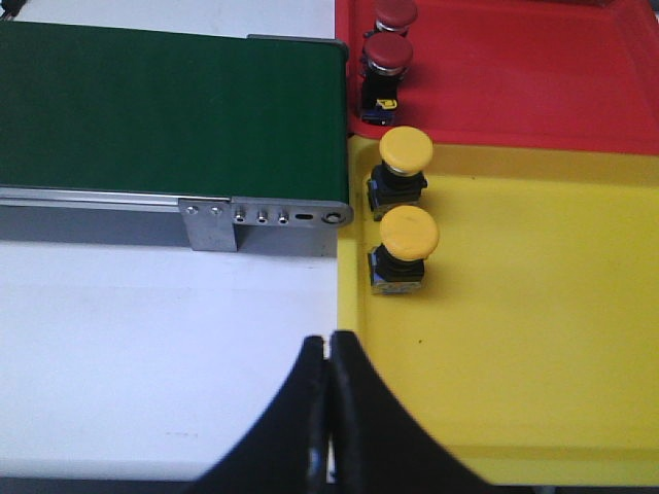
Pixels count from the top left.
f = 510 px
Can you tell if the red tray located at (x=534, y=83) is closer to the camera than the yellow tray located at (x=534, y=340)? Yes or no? No
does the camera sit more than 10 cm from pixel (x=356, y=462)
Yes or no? No
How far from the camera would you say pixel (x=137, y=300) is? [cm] Looks like 36.3 cm.
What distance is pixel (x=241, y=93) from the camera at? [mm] 372 mm.
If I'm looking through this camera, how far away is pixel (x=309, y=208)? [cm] Depth: 33.1 cm.
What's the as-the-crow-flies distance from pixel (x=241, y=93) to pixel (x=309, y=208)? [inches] Close to 4.3 in.
